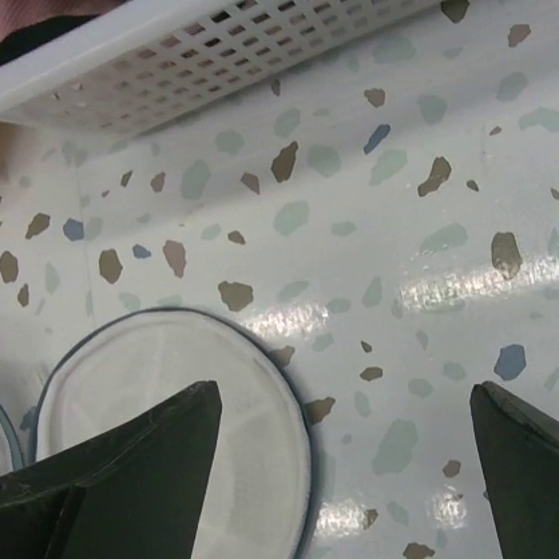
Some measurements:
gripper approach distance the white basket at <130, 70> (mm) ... 118
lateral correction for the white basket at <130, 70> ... left
